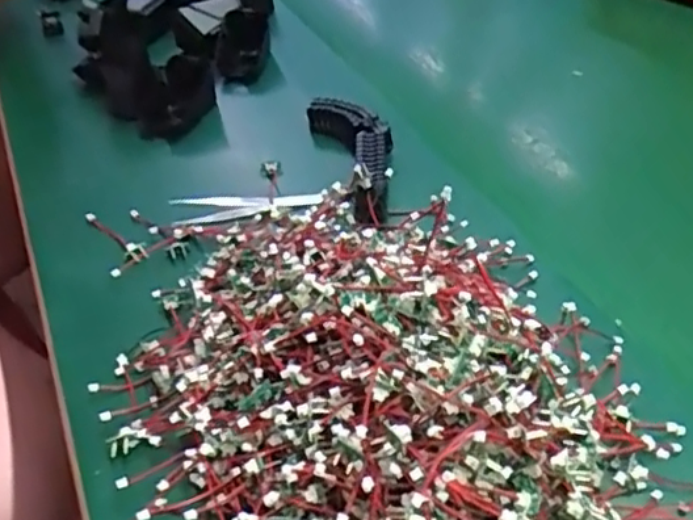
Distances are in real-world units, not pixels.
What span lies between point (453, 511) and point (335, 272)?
141mm

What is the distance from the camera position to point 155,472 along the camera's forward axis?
372 mm

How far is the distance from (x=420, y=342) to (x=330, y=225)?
0.557 ft

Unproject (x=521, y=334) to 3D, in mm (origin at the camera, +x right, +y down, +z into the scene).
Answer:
(85, 36, 365)

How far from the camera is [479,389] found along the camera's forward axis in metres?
0.328

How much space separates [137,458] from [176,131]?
1.059ft

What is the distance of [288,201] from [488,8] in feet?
2.869

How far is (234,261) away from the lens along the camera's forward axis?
48.8 cm

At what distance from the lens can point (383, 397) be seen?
1.083 feet

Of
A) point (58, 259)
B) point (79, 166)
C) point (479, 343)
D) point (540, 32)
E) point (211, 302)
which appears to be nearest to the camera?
point (479, 343)

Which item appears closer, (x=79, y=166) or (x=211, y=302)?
(x=211, y=302)

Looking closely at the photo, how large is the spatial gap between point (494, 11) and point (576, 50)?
0.166 meters

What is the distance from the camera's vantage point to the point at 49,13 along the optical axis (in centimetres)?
81.6

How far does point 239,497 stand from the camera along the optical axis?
354 millimetres

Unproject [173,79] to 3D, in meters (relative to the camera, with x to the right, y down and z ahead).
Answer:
(-0.147, -0.153, 0.652)

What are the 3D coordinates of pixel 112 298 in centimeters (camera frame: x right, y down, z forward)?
(-14.6, 2.4, 48.0)

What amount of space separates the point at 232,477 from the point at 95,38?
0.518 meters

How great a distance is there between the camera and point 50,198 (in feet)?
1.783

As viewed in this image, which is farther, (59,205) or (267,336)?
(59,205)

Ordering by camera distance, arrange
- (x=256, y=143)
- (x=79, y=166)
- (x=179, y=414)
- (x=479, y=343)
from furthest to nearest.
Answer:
(x=256, y=143) > (x=79, y=166) > (x=179, y=414) > (x=479, y=343)

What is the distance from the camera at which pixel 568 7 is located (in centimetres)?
125.8

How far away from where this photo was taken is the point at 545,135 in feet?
4.645

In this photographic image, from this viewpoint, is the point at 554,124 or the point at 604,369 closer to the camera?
the point at 604,369
